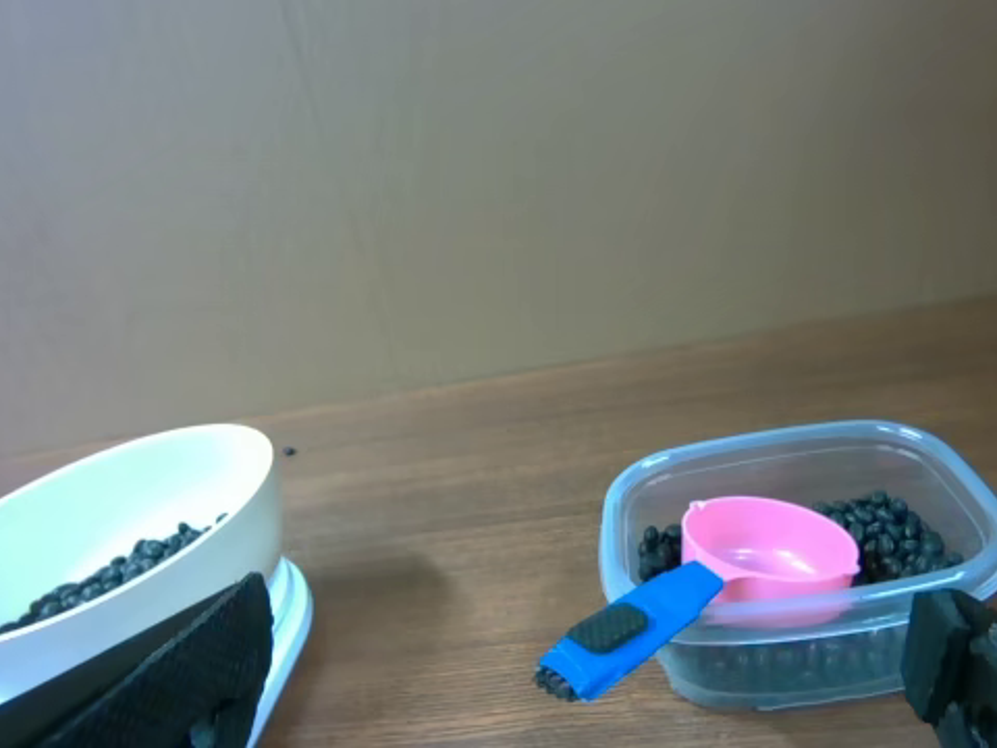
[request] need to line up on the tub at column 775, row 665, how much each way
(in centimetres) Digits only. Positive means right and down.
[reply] (6.6, 13.5)
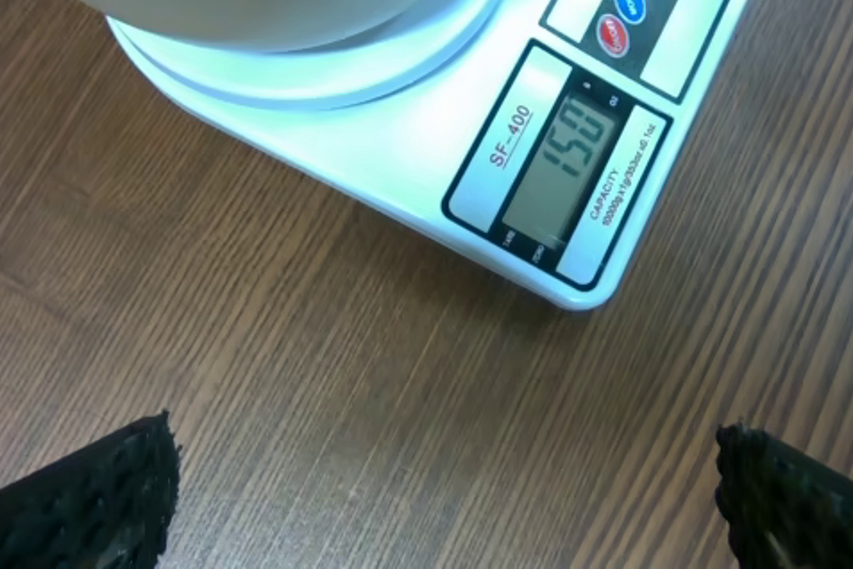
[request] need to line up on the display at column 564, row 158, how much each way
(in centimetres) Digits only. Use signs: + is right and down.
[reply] (3.4, -1.5)
